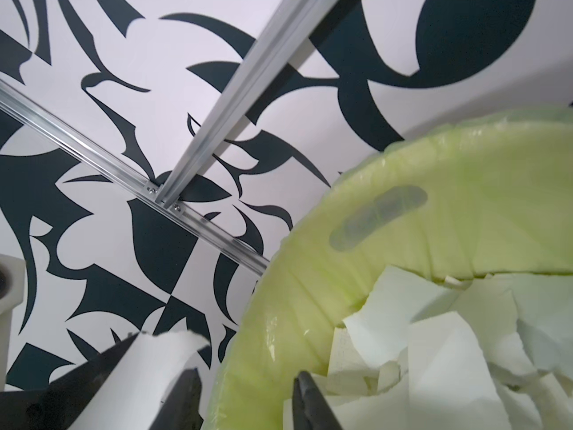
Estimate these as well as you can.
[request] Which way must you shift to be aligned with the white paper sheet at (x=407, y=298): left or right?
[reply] right
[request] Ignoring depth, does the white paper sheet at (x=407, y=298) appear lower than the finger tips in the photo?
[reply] no
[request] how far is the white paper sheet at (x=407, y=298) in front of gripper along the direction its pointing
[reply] 135 mm
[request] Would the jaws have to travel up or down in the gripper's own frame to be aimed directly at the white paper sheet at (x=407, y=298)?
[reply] down
